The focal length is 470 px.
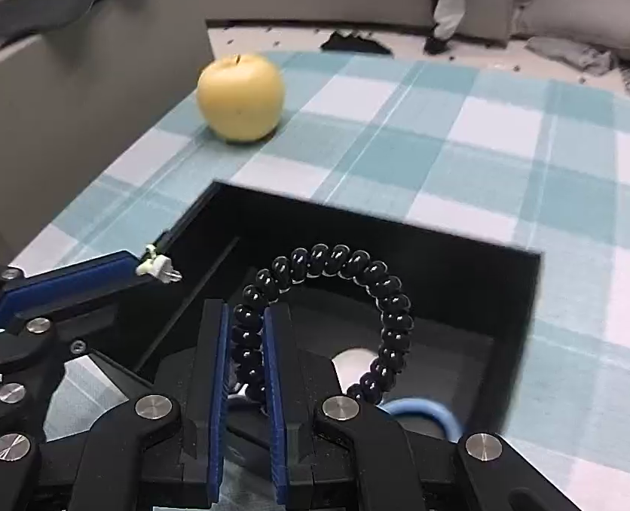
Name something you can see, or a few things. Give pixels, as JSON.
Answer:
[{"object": "bead bracelet", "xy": [353, 276]}]

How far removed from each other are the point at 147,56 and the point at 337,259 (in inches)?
16.83

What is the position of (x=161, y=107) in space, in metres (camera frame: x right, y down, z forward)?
(-0.174, -0.168, 0.490)

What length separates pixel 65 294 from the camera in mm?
134

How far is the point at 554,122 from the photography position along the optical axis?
36.2cm

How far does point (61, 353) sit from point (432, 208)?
0.837ft

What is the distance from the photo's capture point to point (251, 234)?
264 mm

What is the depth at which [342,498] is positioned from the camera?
73 millimetres

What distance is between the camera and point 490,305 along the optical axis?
0.219 meters

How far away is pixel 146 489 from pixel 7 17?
49.1cm

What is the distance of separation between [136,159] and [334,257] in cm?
33.0

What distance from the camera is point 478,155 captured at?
0.345 meters

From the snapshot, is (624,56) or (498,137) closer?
(498,137)

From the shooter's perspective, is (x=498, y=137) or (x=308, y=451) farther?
(x=498, y=137)

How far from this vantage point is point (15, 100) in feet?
1.117

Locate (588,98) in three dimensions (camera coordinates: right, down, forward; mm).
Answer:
(275, -140, 379)

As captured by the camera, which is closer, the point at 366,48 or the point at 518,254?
the point at 518,254

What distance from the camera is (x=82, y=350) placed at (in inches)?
4.93
